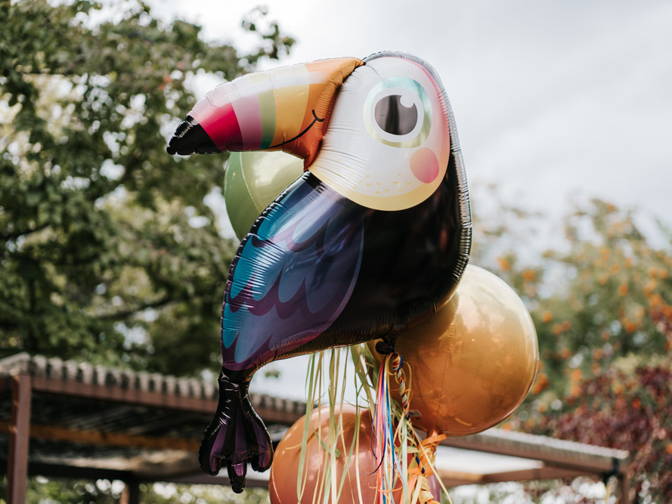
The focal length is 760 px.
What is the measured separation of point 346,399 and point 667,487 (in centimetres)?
610

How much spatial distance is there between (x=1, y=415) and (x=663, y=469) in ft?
18.7

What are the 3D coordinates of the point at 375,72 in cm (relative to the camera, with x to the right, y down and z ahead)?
(9, -40, 167)

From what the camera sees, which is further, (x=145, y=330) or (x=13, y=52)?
(x=145, y=330)

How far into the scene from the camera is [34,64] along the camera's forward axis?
5.14 meters

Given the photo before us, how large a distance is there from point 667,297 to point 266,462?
7390 millimetres

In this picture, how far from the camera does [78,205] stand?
5120 millimetres

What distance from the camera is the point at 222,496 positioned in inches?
370

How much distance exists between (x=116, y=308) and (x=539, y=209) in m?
7.22

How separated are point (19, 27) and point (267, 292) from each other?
147 inches

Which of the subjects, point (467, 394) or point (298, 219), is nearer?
point (298, 219)

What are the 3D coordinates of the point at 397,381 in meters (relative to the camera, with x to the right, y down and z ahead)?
(0.15, 0.31, 1.84)

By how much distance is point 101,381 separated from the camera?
3652 mm

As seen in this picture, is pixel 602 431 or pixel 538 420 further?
pixel 538 420

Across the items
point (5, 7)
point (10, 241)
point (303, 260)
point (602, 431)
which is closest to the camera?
point (303, 260)

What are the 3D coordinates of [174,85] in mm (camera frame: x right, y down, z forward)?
(-1045, -1079, 4923)

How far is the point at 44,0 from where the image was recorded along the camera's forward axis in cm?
462

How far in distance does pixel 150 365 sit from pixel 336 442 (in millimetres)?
5350

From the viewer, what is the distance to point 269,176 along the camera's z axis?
2.04m

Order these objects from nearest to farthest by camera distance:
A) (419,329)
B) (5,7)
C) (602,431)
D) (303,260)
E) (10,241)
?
1. (303,260)
2. (419,329)
3. (5,7)
4. (10,241)
5. (602,431)

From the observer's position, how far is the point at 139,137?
5.91 metres

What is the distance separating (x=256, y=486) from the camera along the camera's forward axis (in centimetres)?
666

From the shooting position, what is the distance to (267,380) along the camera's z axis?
748 centimetres
